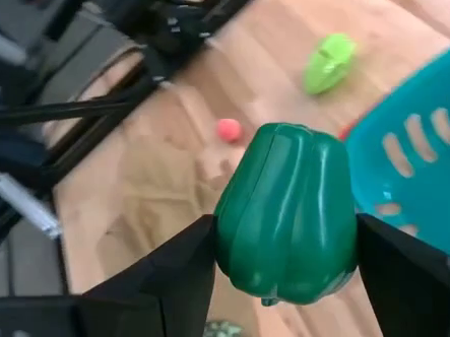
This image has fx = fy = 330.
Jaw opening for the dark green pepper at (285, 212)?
4.3 cm.
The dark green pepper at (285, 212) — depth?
9.4 cm.
